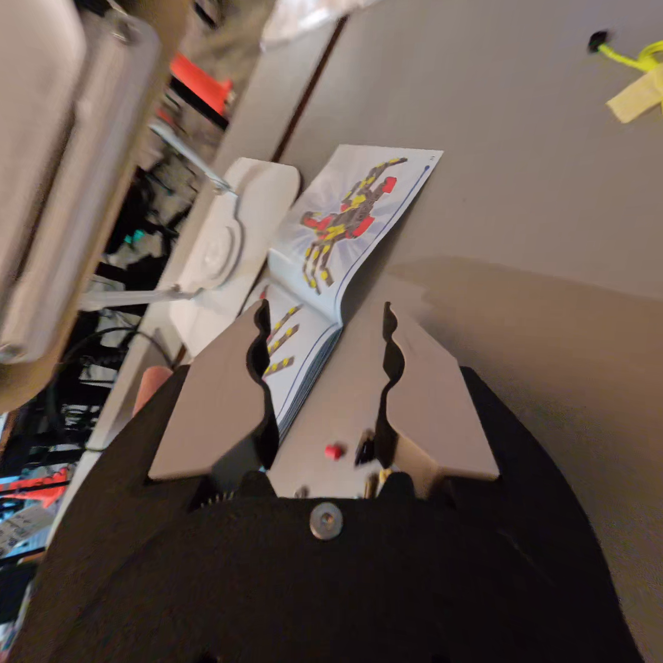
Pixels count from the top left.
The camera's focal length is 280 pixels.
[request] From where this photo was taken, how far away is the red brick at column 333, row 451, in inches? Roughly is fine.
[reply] 7 inches
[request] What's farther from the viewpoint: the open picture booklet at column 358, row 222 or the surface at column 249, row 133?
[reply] the surface at column 249, row 133
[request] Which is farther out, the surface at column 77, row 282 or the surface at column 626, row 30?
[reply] the surface at column 77, row 282
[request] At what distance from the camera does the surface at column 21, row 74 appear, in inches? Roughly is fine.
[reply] 6 inches
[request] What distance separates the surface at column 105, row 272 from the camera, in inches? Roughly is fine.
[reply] 62 inches
